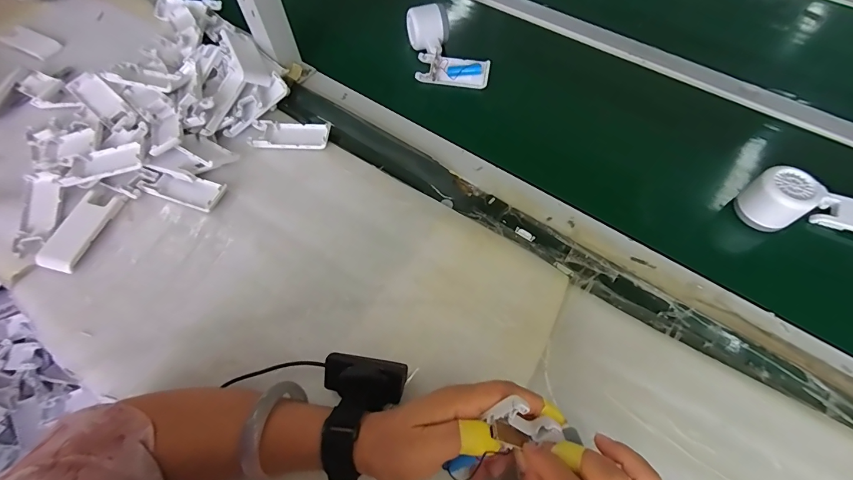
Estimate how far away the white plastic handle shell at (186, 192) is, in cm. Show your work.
Endpoints: (139, 181), (218, 202)
Real size ≈ 10.0 cm
Size in the image = √((218 − 139)² + (202 − 181)²) = 82 px
Focal length ≈ 380 px
Depth = focal length × real size / size in the image = 380 × 10.0 / 82 = 46.3 cm
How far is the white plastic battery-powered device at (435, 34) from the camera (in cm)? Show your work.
Endpoints: (442, 4), (442, 85)
Real size ≈ 11.9 cm
Size in the image = 85 − 4 = 81 px
Depth = focal length × real size / size in the image = 380 × 11.9 / 81 = 55.8 cm
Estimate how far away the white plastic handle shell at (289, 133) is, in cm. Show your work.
Endpoints: (249, 139), (327, 141)
Real size ≈ 10.4 cm
Size in the image = √((327 − 249)² + (141 − 139)²) = 78 px
Depth = focal length × real size / size in the image = 380 × 10.4 / 78 = 50.7 cm
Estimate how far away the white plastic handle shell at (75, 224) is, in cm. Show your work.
Endpoints: (110, 189), (48, 268)
Real size ≈ 11.4 cm
Size in the image = √((110 − 48)² + (268 − 189)²) = 100 px
Depth = focal length × real size / size in the image = 380 × 11.4 / 100 = 43.3 cm
